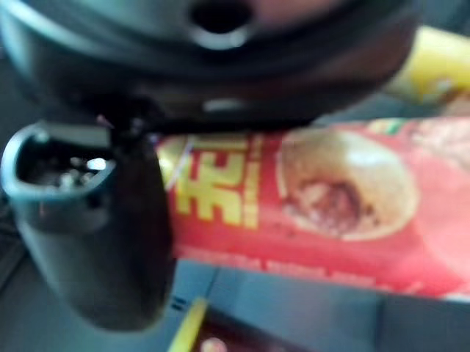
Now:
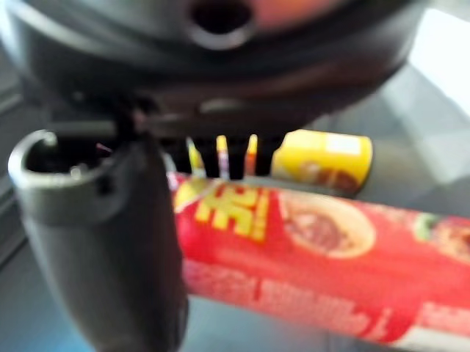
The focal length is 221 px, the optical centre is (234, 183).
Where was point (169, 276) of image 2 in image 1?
on the gripper
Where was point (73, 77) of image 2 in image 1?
on the gripper
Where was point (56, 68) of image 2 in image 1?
on the gripper
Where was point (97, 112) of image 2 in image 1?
on the gripper
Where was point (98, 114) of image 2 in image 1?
on the gripper
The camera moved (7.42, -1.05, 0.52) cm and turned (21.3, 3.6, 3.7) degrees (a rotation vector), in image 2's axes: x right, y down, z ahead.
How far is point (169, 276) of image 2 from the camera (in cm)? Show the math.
In image 1: it moves with the camera, so can't triangulate
Estimated depth ≈ 7.5 cm
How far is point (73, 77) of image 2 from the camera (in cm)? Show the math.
In image 1: it moves with the camera, so can't triangulate
Estimated depth ≈ 4.7 cm
